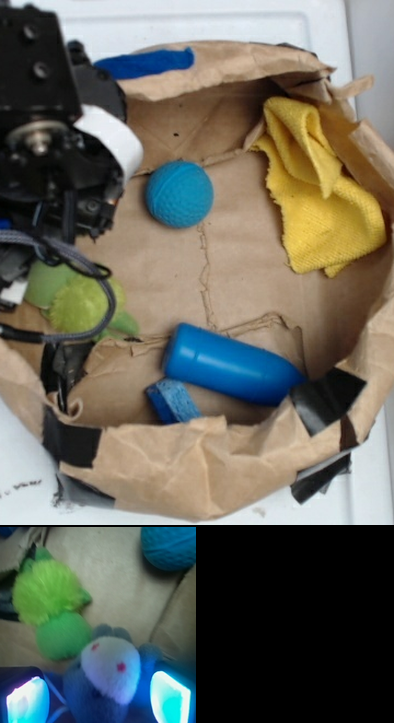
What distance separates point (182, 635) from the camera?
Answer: 0.101 metres.
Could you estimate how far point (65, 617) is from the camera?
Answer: 0.083 metres.
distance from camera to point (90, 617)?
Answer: 0.108 metres.
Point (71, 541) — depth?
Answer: 0.100 metres.
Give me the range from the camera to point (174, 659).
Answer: 0.106 metres.
